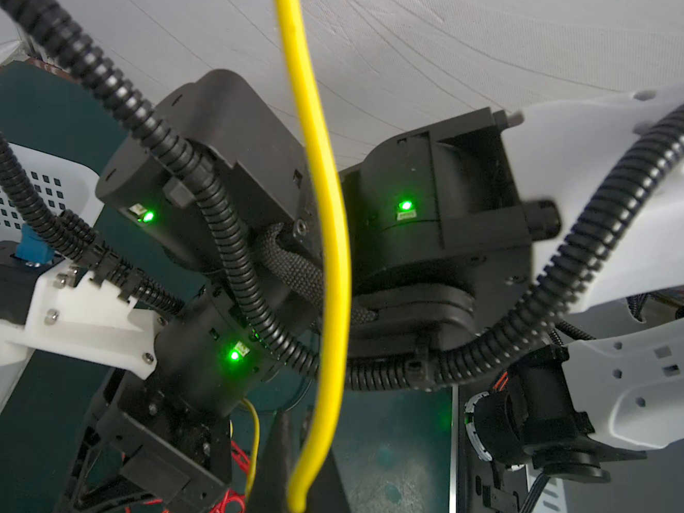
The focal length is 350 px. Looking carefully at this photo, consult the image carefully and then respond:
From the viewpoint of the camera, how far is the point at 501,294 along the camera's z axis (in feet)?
0.425

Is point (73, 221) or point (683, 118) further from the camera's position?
point (73, 221)

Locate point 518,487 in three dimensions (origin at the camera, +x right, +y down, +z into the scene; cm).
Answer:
(16.5, 20.8, 38.0)

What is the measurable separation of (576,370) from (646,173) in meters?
0.251

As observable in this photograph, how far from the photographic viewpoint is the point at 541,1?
367 mm

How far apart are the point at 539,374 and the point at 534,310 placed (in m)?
0.264

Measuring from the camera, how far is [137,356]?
15.7cm

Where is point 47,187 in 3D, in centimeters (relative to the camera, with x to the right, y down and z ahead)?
(-28.0, -6.1, 28.8)

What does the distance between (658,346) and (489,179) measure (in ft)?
0.691

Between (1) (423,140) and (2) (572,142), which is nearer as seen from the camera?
(2) (572,142)

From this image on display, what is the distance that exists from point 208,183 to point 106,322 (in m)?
0.103

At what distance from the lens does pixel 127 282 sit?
154mm

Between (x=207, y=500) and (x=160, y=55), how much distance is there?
1.796ft

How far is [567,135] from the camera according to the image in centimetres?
12.2

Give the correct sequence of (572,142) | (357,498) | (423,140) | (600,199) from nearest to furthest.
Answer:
1. (600,199)
2. (572,142)
3. (423,140)
4. (357,498)

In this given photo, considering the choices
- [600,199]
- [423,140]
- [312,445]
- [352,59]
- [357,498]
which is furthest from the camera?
[352,59]

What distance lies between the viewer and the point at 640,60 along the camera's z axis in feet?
1.295

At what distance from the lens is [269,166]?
0.124 meters

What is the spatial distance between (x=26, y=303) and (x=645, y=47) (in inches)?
21.68

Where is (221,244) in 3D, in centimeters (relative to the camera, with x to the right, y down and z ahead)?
(-4.2, -0.4, 11.4)

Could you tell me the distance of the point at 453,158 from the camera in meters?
0.135

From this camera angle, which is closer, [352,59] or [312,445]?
[312,445]

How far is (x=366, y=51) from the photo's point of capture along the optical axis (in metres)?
0.429
